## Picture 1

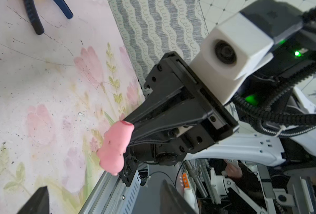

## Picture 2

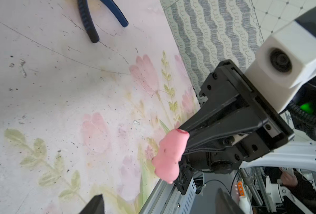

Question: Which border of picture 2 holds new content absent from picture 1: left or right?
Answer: left

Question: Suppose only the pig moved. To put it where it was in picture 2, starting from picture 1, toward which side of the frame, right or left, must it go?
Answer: right

